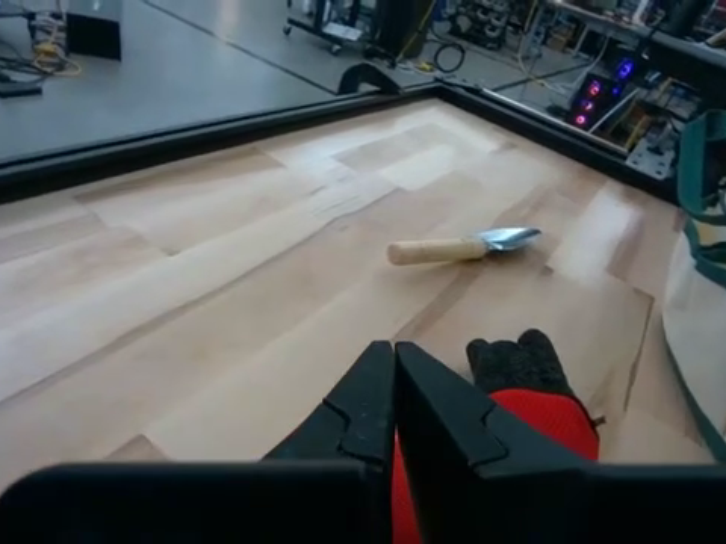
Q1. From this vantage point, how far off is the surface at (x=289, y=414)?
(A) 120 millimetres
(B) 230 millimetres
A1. (B) 230 millimetres

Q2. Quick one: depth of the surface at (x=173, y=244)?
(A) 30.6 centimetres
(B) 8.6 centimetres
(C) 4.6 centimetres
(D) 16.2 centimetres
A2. (A) 30.6 centimetres

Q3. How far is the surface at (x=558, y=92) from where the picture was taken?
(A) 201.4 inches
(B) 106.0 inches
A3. (A) 201.4 inches

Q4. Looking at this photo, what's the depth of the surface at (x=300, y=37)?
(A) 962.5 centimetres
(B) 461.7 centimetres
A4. (B) 461.7 centimetres

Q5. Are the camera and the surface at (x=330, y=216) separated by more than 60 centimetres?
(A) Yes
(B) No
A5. (B) No

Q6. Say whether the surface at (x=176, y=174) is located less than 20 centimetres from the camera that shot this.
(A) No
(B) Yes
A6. (A) No

